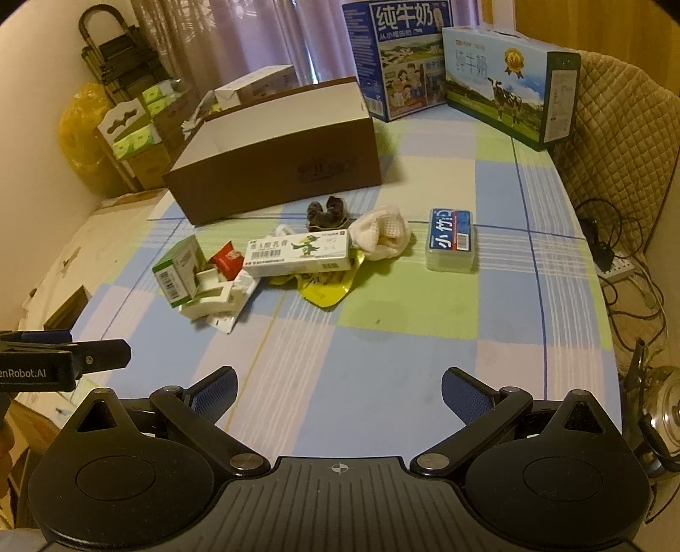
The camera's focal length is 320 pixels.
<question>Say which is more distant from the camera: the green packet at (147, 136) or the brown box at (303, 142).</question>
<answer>green packet</answer>
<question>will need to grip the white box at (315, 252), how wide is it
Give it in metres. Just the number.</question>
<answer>0.045</answer>
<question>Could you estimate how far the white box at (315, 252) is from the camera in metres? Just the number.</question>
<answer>0.343</answer>
